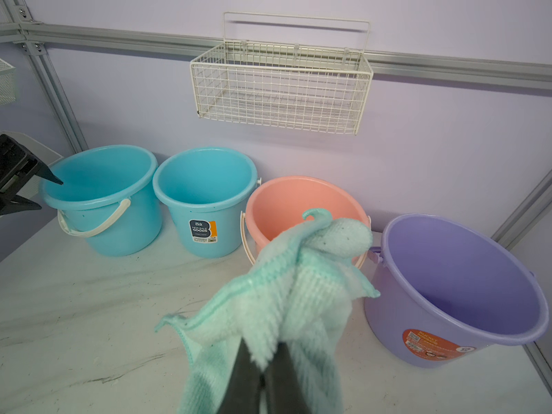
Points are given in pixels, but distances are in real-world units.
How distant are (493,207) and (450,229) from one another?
0.862ft

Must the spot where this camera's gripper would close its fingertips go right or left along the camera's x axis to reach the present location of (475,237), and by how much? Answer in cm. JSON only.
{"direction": "right", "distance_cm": 35.2}

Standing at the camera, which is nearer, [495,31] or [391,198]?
[495,31]

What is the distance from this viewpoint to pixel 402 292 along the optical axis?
1.162ft

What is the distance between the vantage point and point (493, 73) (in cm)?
42.3

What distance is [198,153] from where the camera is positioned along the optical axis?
22.01 inches

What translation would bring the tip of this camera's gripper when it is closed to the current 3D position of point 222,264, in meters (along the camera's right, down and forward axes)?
(-0.126, 0.078, 0.457)

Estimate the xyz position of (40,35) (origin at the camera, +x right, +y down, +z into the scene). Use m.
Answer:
(-0.538, -0.366, 0.485)

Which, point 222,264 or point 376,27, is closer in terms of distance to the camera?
point 376,27

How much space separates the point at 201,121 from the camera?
574mm

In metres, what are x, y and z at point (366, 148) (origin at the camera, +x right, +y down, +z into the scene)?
(0.210, -0.129, 0.556)

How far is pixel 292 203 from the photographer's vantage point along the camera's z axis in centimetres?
51.8

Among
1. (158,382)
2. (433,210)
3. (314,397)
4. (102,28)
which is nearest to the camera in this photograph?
(314,397)

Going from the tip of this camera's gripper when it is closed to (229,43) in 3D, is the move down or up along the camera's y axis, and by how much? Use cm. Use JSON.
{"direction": "up", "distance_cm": 34.7}

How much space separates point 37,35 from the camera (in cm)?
48.4

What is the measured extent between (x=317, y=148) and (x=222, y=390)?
0.542 meters

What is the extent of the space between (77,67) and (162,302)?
57.0cm

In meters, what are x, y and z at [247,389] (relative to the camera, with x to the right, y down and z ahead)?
(-0.008, 0.045, 0.062)

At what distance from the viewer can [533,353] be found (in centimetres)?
47.9

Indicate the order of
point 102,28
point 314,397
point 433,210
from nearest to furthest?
point 314,397
point 102,28
point 433,210

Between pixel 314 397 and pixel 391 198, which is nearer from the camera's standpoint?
pixel 314 397

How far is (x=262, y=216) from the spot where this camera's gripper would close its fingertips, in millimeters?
366

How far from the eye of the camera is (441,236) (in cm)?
45.7

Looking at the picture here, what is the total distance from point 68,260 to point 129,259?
14.2cm

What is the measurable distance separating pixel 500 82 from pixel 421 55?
0.140 m

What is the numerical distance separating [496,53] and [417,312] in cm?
42.9

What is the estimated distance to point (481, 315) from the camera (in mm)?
422
